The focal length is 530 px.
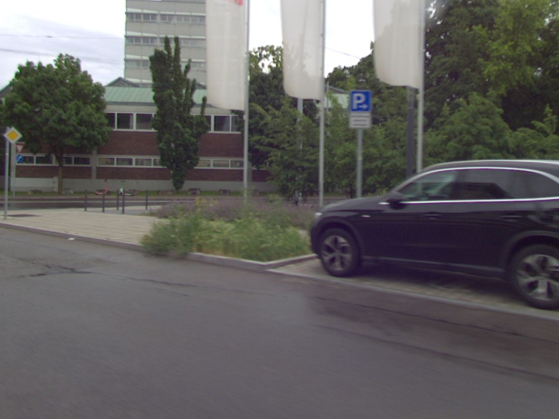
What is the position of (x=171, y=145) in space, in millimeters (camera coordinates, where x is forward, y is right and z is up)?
(43447, -8757, 5161)

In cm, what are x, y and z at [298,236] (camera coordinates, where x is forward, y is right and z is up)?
(1019, 37, -49)

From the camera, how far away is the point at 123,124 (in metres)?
54.0

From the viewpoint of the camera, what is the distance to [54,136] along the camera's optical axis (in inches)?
1615

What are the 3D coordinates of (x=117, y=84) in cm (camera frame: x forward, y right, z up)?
(5699, -1744, 1305)

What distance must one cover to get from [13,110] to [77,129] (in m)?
4.91

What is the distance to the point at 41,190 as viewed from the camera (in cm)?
4912

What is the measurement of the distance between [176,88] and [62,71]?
29.6 feet

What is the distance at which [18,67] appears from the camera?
4354 centimetres

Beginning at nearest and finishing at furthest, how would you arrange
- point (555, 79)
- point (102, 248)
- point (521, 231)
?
point (521, 231)
point (102, 248)
point (555, 79)

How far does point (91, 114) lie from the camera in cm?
4185

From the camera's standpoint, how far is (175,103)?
42.8 meters

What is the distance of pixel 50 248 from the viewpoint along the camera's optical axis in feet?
36.8

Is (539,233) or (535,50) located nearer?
(539,233)

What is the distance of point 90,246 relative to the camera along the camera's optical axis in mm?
11409

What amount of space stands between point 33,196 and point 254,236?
3813cm

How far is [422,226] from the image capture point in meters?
6.89

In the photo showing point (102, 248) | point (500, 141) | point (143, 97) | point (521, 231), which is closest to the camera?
point (521, 231)

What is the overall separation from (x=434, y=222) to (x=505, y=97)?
4689cm

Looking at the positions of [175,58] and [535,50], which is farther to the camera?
[535,50]

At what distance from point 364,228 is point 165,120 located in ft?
127

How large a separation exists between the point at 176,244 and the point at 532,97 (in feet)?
149

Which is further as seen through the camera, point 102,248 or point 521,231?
point 102,248
